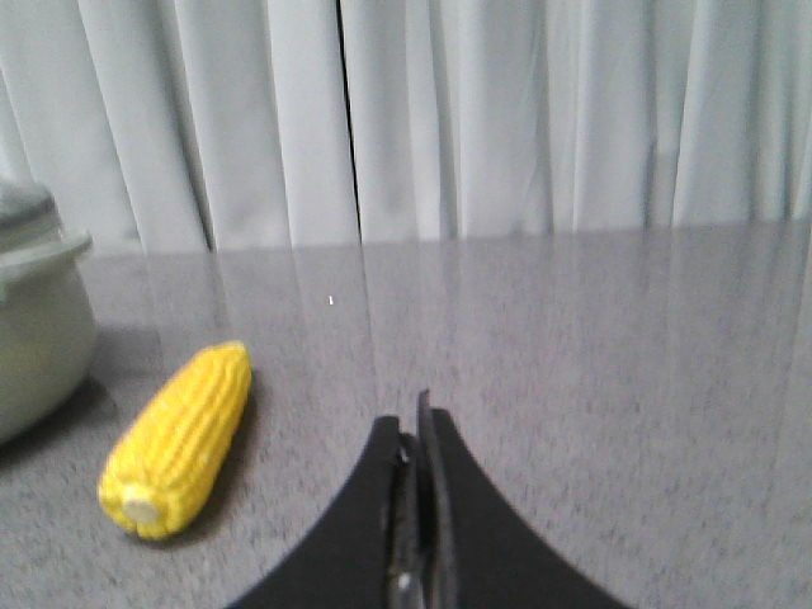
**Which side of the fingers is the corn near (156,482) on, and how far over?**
left by 0.120 m

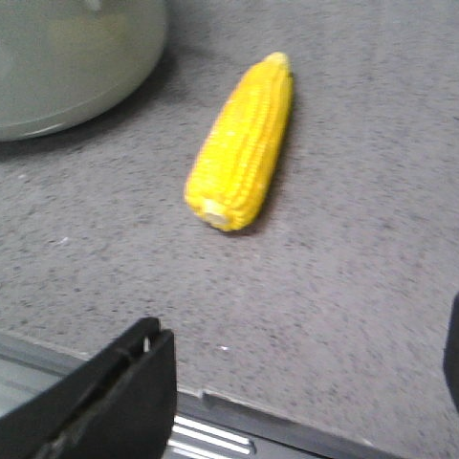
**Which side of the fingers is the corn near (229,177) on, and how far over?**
left by 0.049 m

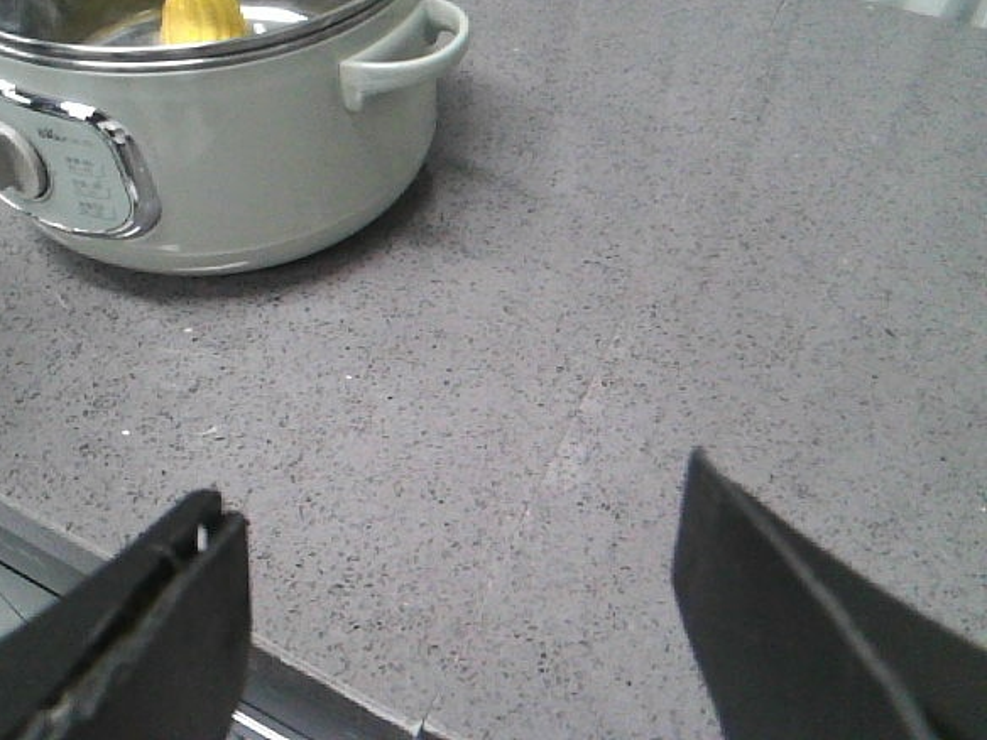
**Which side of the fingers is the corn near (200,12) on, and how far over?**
left by 0.136 m

